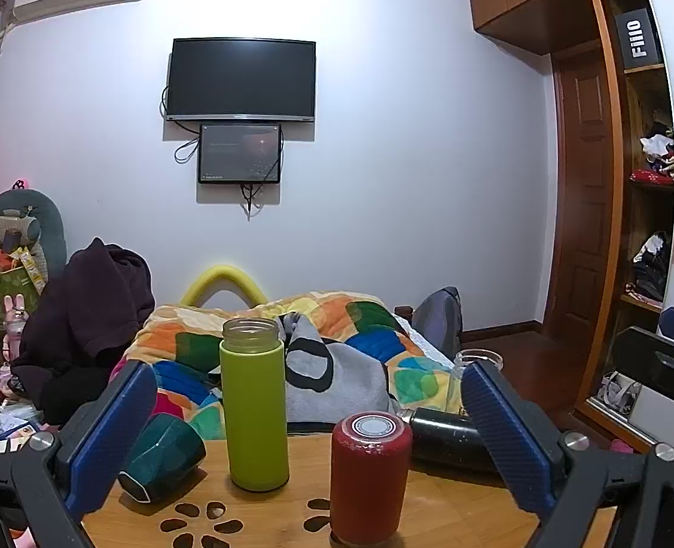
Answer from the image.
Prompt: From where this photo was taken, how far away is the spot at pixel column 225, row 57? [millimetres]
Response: 1513 millimetres

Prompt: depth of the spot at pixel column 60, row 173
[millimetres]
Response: 1447 millimetres

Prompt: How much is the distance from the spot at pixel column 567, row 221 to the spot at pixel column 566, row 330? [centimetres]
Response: 73.9 centimetres

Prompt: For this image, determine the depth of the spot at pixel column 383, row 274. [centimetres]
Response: 204.4 centimetres

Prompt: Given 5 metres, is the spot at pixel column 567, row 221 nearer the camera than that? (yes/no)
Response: Yes

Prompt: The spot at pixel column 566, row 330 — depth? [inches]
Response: 85.4 inches

